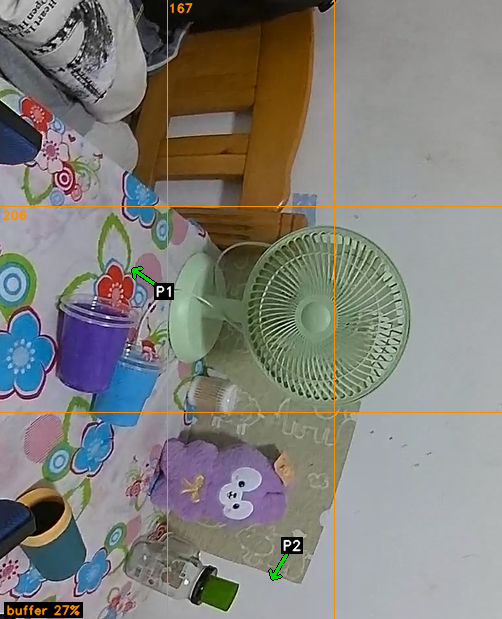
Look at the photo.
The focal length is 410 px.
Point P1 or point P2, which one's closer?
point P1
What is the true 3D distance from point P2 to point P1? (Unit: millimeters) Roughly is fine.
590 millimetres
